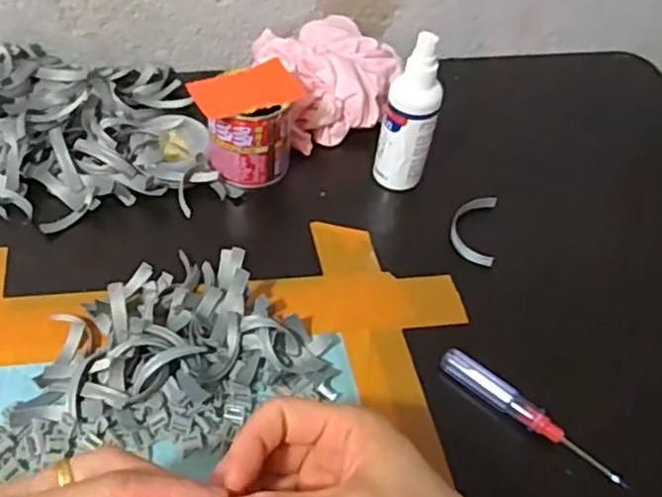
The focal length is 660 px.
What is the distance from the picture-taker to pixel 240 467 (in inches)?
10.98

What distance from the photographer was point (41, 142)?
1.651 ft

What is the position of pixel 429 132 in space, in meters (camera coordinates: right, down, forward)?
(0.073, -0.088, 0.507)

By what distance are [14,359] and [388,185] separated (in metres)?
0.308

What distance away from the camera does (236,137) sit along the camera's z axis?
1.607 feet

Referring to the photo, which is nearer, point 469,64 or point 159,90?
point 159,90

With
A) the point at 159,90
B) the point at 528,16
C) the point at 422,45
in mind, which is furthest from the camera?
the point at 528,16

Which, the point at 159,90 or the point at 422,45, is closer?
the point at 422,45

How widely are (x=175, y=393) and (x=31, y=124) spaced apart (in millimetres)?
255

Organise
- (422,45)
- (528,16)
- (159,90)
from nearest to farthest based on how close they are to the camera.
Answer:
(422,45) < (159,90) < (528,16)

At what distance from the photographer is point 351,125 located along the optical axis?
0.573 metres

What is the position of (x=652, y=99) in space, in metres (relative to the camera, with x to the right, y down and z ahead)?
(0.306, -0.143, 0.661)

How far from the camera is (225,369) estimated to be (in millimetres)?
404

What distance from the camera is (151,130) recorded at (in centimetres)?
54.3

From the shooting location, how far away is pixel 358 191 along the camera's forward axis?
0.564 m

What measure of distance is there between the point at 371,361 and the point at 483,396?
73 millimetres

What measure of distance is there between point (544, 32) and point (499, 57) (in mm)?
50

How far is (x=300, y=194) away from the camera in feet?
1.856

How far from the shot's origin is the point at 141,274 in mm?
450

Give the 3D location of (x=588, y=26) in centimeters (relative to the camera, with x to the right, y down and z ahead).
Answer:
(26.1, -22.8, 70.0)

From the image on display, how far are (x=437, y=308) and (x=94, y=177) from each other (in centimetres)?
27.9

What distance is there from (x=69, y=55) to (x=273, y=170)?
235 millimetres
